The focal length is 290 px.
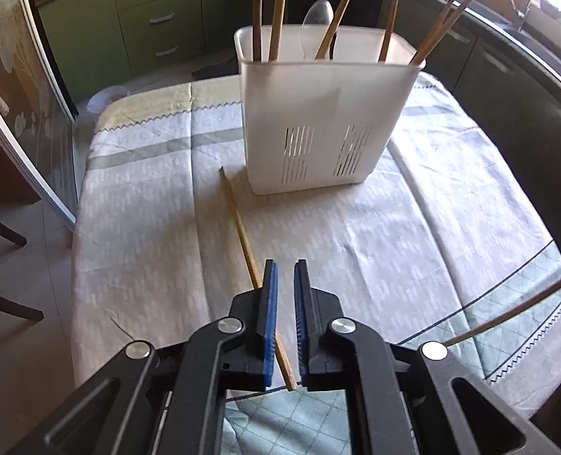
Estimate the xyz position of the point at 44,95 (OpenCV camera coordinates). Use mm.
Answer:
(-1051, -545, 870)

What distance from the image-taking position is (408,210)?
1.007 ft

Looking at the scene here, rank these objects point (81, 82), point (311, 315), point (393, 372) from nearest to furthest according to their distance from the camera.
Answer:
1. point (393, 372)
2. point (311, 315)
3. point (81, 82)

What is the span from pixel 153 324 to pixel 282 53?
25.8 cm

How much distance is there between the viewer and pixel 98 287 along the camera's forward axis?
24.3 centimetres

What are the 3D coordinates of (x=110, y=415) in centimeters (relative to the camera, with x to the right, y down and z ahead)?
(-3.7, 4.3, 4.7)

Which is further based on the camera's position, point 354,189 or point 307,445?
point 354,189

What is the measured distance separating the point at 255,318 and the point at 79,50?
1705 millimetres

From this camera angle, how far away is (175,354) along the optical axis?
0.256 ft

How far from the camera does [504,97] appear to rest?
0.62 m

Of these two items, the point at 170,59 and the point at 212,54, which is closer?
the point at 170,59

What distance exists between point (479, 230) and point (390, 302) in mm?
160

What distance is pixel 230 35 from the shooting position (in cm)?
150.8

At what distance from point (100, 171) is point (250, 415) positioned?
1.036 feet

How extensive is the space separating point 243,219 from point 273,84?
14.6 cm

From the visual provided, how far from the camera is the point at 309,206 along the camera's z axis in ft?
0.99

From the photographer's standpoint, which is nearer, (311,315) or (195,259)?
(311,315)

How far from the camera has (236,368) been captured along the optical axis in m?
0.07

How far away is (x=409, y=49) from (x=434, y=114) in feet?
0.82

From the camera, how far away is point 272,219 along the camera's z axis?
293mm

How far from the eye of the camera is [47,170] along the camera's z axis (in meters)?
0.77

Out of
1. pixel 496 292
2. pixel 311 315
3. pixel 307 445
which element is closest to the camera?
pixel 311 315

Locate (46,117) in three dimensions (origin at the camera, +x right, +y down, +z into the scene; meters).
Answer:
(-0.983, -0.426, 0.859)
